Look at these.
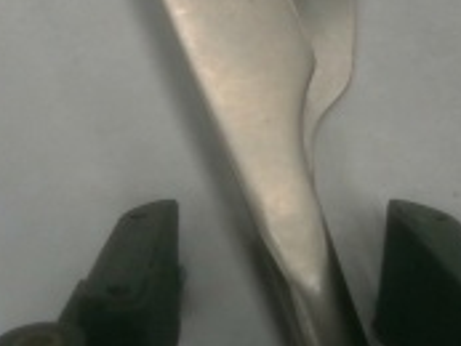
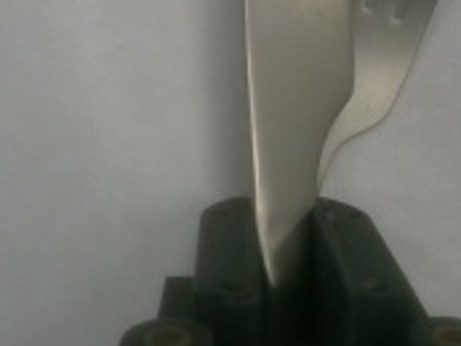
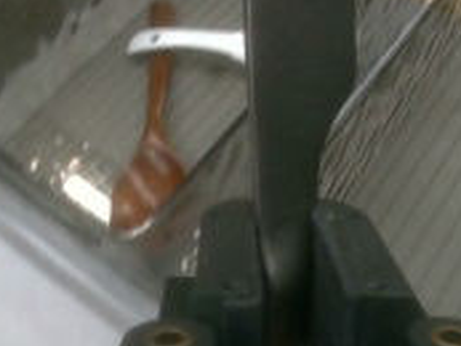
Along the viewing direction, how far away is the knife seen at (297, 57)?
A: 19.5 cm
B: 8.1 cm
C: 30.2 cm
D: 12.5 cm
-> B
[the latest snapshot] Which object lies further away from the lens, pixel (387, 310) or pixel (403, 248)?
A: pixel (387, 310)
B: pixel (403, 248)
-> B
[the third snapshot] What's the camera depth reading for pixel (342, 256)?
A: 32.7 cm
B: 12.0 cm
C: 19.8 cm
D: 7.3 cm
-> D
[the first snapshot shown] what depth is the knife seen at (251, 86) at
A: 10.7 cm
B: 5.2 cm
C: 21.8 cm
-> A
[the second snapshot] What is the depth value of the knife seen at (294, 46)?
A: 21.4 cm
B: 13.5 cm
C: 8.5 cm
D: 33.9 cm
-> C
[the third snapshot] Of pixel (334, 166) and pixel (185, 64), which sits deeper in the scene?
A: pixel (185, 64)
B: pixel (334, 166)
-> A
